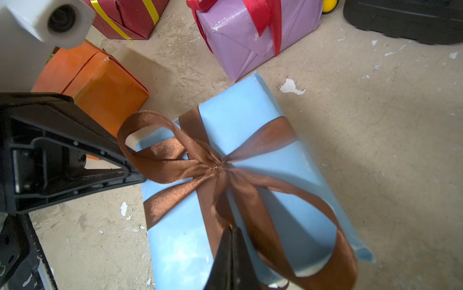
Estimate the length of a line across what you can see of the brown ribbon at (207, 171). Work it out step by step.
True size: about 15.6 cm
Endpoints: (117, 138), (336, 218)
Size in the image = sqrt((336 - 117)^2 + (218 - 138)^2) = 233 px
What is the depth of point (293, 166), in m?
0.104
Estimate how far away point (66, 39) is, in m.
0.112
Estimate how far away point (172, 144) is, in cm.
12.9
